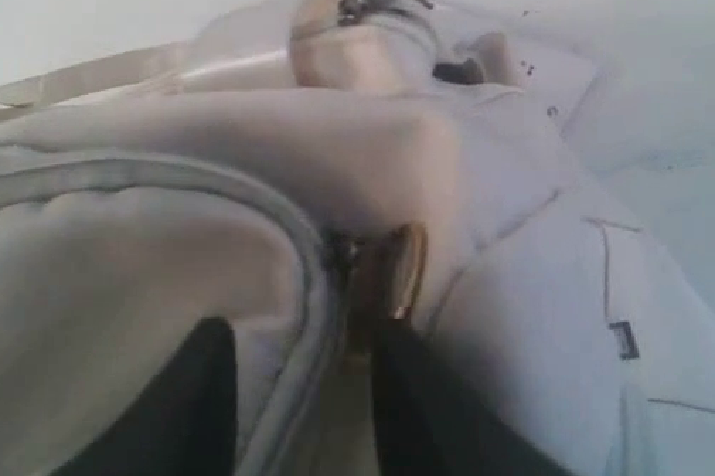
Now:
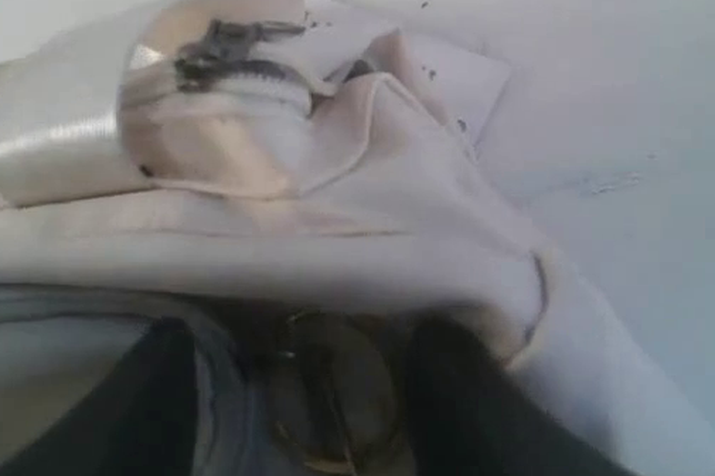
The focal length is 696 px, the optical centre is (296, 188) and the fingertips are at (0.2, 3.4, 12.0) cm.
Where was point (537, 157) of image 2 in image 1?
[618, 139]
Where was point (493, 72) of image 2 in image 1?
[583, 69]
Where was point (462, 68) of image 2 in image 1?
[556, 65]
